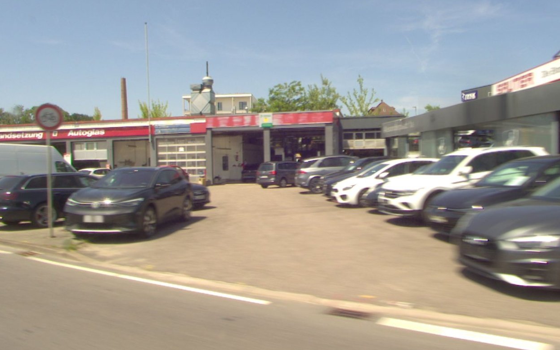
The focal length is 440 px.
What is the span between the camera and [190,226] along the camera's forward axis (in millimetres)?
11979

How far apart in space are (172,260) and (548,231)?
5801mm

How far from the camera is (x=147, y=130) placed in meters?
34.9

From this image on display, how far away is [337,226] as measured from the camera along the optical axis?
1109cm

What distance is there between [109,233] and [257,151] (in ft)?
109

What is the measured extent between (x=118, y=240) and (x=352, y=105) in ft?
144

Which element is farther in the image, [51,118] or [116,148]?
[116,148]

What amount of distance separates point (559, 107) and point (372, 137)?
80.1 feet

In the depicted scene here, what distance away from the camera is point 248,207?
16.8m

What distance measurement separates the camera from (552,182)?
6.49 meters

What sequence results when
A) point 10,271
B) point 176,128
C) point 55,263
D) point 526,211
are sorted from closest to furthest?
point 526,211
point 10,271
point 55,263
point 176,128

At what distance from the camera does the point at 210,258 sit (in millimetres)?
7903

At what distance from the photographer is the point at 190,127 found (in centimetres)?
3399

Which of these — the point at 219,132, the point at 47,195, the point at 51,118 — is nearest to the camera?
the point at 51,118

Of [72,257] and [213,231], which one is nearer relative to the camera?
[72,257]

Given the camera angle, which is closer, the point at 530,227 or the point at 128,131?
the point at 530,227

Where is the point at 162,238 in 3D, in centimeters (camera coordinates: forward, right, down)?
(1027, -273, 141)

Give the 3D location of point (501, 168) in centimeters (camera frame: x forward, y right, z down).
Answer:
(888, 449, -12)

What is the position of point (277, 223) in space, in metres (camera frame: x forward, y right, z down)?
(11.96, -0.08, 1.26)

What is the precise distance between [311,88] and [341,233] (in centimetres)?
4393

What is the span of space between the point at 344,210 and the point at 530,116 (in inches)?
241

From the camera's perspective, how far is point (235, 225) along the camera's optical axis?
39.2 ft

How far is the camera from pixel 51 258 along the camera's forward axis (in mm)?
8397
